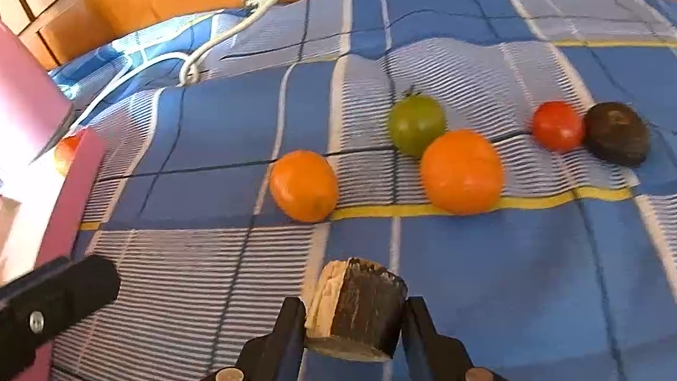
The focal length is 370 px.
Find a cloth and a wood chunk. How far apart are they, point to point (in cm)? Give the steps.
Cloth: pixel (539, 300), depth: about 13.4 cm
Wood chunk: pixel (356, 317), depth: about 10.1 cm
Difference in the image plane: about 7.6 cm
Depth difference = 13.4 - 10.1 = 3.3 cm
Total distance = sqrt(difference in the image plane^2 + depth difference^2) = sqrt(7.6^2 + 3.3^2) = 8.3 cm
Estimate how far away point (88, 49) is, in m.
0.425
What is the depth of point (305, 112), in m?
0.240
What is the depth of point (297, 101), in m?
0.247
